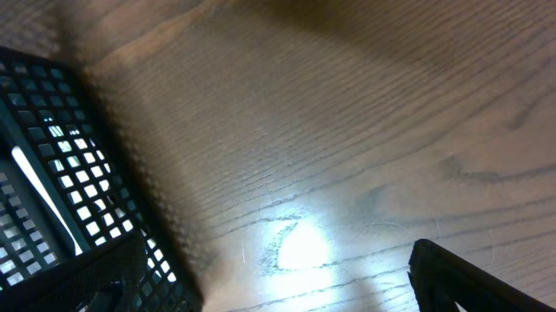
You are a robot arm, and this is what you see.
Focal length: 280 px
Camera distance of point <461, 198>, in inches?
Around 8.5 in

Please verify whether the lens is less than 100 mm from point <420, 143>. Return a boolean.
False

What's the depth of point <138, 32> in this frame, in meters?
Around 0.230 m

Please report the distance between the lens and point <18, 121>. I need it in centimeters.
Around 17.0 cm

